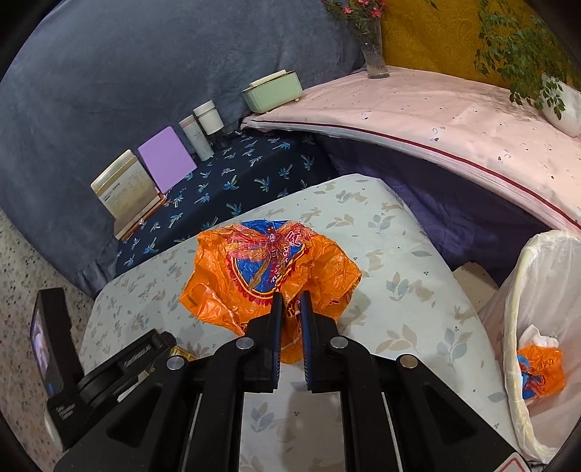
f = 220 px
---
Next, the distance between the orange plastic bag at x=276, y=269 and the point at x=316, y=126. About 430 mm apart.
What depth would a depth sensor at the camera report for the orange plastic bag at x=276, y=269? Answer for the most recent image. The depth is 135 mm.
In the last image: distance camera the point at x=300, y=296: That's 121 mm.
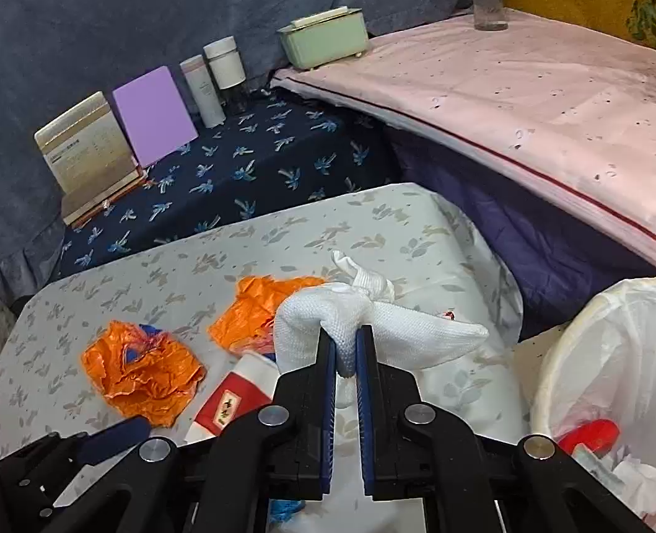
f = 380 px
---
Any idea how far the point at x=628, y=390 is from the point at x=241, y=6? Looks like 1068 mm.
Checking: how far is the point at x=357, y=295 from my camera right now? Looks like 125 mm.
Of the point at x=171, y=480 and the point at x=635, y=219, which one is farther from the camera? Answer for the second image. Probably the point at x=635, y=219.
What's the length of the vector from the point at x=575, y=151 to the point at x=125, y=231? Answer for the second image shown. About 695 mm apart.
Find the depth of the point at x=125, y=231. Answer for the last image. I'd say 628 mm.
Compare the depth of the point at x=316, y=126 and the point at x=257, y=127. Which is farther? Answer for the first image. Looks like the point at x=257, y=127.
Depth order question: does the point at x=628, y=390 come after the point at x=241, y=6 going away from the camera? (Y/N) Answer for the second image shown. N
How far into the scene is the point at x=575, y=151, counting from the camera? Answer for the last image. Estimated at 321 mm.
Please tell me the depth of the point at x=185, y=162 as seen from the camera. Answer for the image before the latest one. Its depth is about 721 mm.
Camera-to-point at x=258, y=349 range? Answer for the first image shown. Somewhere near 78 mm.
